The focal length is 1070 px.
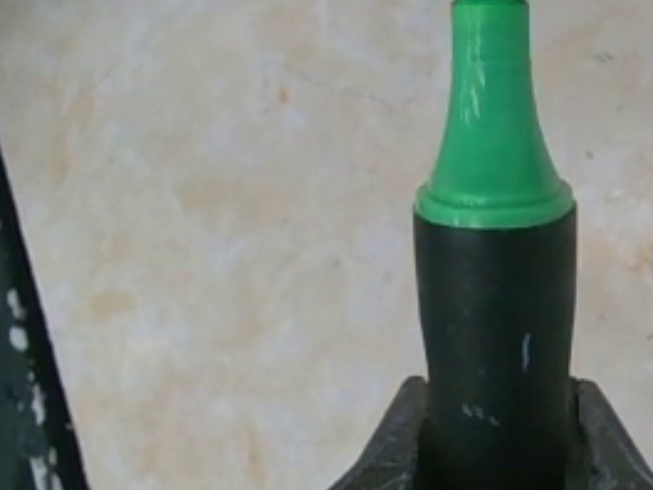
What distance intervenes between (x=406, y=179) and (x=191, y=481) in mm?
123

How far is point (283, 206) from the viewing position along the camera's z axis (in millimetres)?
389

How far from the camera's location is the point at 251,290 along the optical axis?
385mm

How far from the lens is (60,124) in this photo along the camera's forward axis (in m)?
0.48

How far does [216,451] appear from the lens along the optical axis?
0.37 metres

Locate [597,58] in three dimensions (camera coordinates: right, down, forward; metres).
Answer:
(0.086, -0.060, 0.333)

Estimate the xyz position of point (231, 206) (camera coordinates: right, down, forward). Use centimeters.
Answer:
(-3.2, -1.4, 40.4)

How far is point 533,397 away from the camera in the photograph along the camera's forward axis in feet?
0.34

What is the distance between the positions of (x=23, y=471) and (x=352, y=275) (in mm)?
148

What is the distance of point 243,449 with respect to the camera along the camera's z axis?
0.36 meters

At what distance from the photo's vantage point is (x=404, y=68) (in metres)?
0.38

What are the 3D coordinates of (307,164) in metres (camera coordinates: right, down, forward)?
(-0.005, -0.028, 0.390)

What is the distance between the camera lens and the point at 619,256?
0.999ft

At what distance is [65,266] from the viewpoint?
0.45 meters
